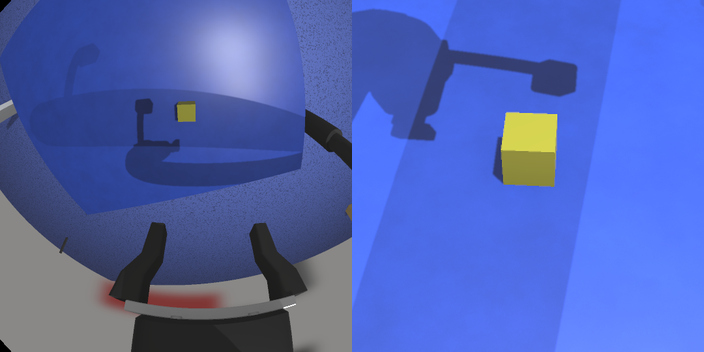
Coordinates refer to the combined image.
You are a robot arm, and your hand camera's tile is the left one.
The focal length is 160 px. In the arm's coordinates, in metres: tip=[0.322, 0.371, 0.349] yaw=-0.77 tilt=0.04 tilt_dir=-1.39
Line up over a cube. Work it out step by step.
Cube: pixel (186, 111)
Going straight down, the gripper lands at: (197, 109)
Offset right in the picture ≈ -0.025 m
Offset up in the picture ≈ 0.006 m
Picture right, in the arm's axes = (cos(yaw), sin(yaw)) = (cos(-0.77), sin(-0.77)) = (0.718, -0.696)
Picture up, in the arm's axes = (-sin(yaw), cos(yaw)) = (0.696, 0.718)
Move = offset right × picture right + offset up × picture up = -0.025 × (0.718, -0.696) + 0.006 × (0.696, 0.718) = (-0.014, 0.022) m
Goal = tip + move = (0.322, 0.371) + (-0.014, 0.022) = (0.308, 0.393) m
Distance to move = √((-0.014)² + 0.022²) = 0.026 m
Lined up to begin with (within 0.02 m)? 0.026 ≥ 0.02, so no
